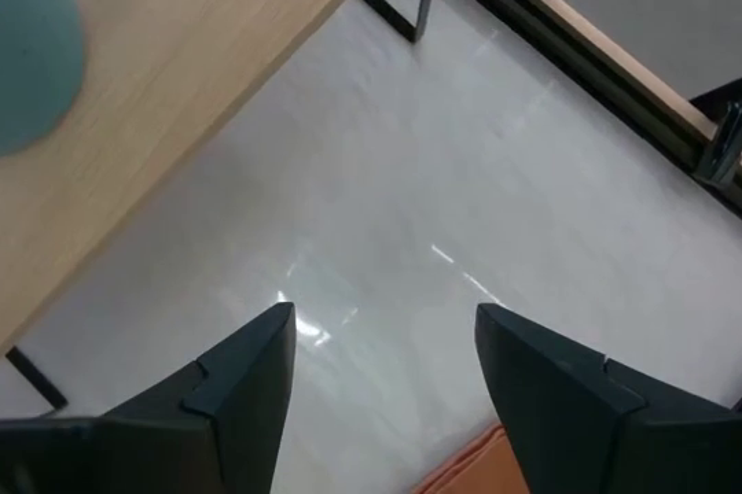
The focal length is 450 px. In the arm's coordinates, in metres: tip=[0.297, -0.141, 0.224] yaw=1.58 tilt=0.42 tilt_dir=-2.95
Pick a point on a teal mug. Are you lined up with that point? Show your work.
Teal mug: at (2, 50)
Going straight down, the gripper lands at: (396, 288)
Offset right in the picture ≈ -0.142 m
Offset up in the picture ≈ 0.092 m
Picture right, in the arm's axes = (cos(yaw), sin(yaw)) = (cos(1.58), sin(1.58)) = (-0.009, 1.000)
Picture up, in the arm's axes = (-sin(yaw), cos(yaw)) = (-1.000, -0.009)
Move = offset right × picture right + offset up × picture up = -0.142 × (-0.009, 1.000) + 0.092 × (-1.000, -0.009) = (-0.091, -0.143) m
Target = tip + move = (0.297, -0.141) + (-0.091, -0.143) = (0.206, -0.284) m
Distance to move = √((-0.091)² + (-0.143)²) = 0.169 m
Lined up (within 0.02 m)? 0.169 ≥ 0.02, so no
